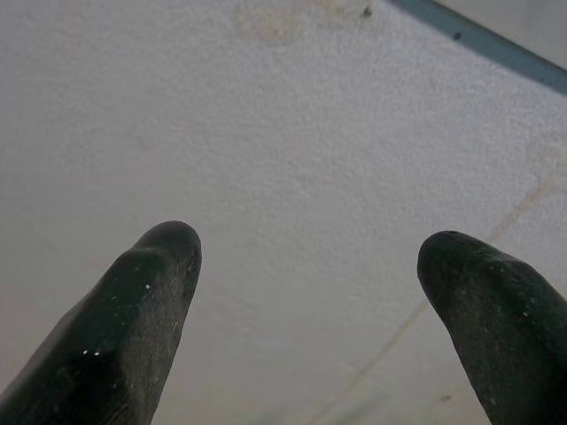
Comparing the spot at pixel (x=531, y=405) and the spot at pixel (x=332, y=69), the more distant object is the spot at pixel (x=332, y=69).
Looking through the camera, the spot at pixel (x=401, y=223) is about 0.28 meters away.
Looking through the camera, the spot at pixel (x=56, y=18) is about 0.19 meters away.
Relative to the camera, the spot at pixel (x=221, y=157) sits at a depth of 0.24 meters.
